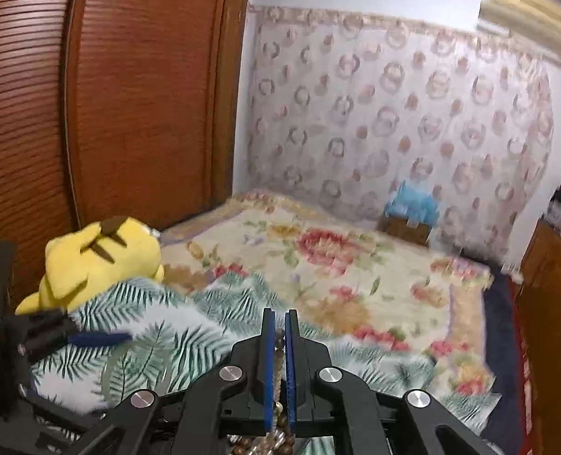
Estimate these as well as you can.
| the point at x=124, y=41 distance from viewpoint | 70.9 cm |
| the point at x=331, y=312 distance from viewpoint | 82.8 cm |
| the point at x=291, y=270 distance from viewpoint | 102.1 cm |
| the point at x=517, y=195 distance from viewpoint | 141.5 cm |
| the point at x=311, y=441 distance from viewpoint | 24.3 cm |
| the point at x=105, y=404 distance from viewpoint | 24.7 cm |
